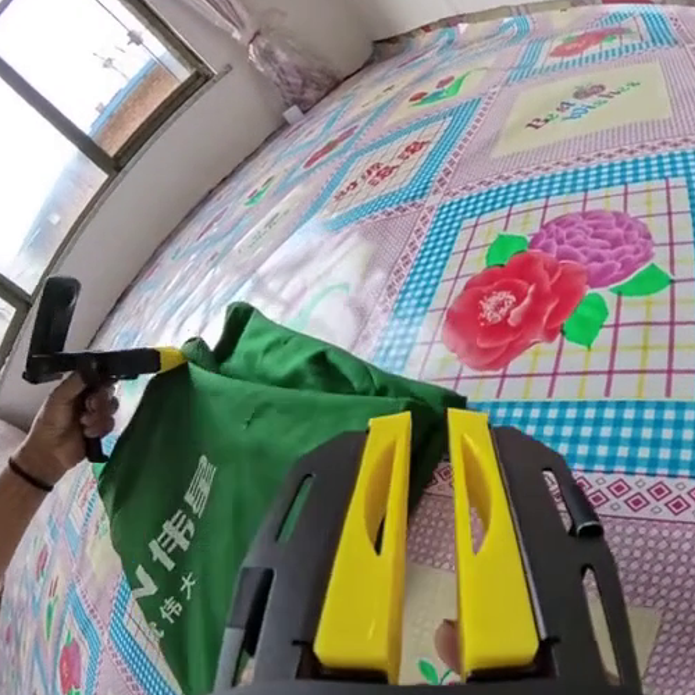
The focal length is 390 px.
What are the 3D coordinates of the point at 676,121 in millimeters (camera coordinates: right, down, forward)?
(326, -270, 293)

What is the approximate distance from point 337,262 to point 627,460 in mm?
447

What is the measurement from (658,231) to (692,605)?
270 millimetres

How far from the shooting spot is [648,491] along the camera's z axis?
0.521 feet

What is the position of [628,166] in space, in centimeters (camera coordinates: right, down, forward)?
(25.7, -19.3, 30.2)

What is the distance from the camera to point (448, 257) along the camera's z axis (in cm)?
39.3

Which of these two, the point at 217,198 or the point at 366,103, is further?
the point at 217,198

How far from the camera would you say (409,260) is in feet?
1.439

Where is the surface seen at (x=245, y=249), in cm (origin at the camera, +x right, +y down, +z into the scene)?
(-24.4, -23.4, 93.1)

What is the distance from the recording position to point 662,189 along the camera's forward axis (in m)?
0.261

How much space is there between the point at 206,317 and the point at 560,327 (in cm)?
73.9

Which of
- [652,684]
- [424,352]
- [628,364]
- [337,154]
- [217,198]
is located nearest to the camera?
[652,684]

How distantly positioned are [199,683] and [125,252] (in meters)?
2.684

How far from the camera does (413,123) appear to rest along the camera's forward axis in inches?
29.31

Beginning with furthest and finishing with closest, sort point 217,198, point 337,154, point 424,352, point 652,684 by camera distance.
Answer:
point 217,198 → point 337,154 → point 424,352 → point 652,684

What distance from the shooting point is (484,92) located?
2.099 feet

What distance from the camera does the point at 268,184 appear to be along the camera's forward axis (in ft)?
4.167

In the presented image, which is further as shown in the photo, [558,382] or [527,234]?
[527,234]

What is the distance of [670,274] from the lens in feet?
0.712

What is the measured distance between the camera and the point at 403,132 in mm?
736

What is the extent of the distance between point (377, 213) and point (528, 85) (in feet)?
1.178

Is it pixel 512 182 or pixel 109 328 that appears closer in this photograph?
pixel 512 182

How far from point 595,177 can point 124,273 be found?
2776 millimetres
